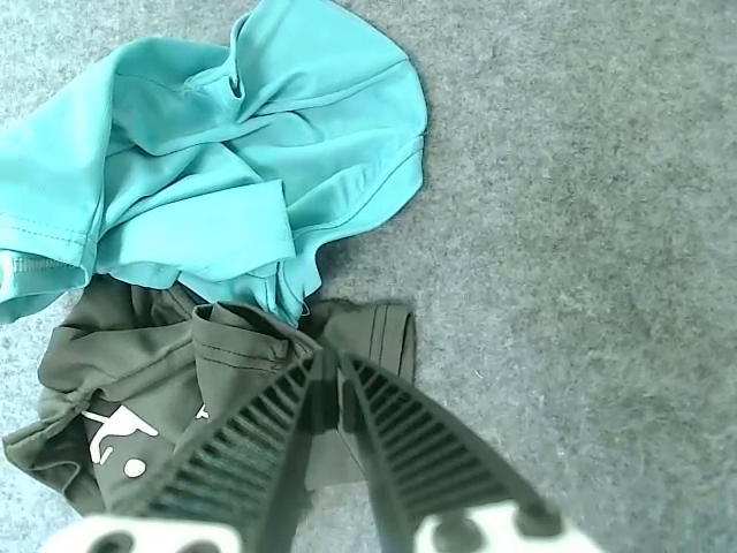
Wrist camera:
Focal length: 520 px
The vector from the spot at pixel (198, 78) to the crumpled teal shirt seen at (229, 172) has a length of 5.9 cm.
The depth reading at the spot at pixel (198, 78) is 30.6 cm.
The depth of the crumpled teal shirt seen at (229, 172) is 30.0 cm.
